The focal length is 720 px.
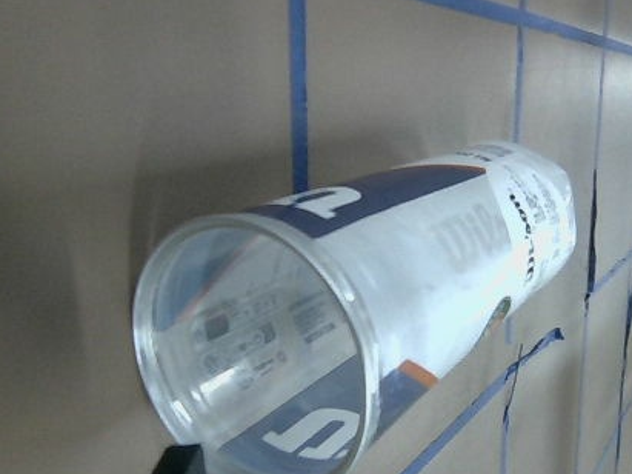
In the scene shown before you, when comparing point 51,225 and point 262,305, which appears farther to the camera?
point 262,305

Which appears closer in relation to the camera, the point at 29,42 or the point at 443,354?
the point at 29,42

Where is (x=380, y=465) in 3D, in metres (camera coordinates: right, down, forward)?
(0.030, 0.108, 0.333)

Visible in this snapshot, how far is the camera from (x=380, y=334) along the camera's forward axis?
174 millimetres

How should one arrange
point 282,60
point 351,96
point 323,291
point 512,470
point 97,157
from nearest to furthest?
1. point 323,291
2. point 97,157
3. point 282,60
4. point 351,96
5. point 512,470

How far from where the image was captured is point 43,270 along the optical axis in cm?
17.9

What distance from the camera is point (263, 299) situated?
22.0cm

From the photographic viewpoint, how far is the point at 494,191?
0.813 feet

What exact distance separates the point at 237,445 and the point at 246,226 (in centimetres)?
6.8

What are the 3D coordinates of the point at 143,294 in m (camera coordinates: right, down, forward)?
(-0.047, 0.016, 0.202)

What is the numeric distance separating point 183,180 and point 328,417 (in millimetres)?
82

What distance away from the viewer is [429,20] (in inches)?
13.41

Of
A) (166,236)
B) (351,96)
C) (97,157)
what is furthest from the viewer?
(351,96)

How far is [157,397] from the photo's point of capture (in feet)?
0.678

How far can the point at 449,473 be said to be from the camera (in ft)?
1.327

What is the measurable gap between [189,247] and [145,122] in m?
0.037

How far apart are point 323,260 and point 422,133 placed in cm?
18.8

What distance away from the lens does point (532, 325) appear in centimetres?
51.6

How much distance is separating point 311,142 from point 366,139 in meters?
0.040

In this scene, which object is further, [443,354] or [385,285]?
[443,354]

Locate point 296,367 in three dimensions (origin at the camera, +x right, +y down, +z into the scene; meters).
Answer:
(-0.006, 0.040, 0.223)

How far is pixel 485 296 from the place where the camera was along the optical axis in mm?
224

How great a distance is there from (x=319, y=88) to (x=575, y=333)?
1.469ft
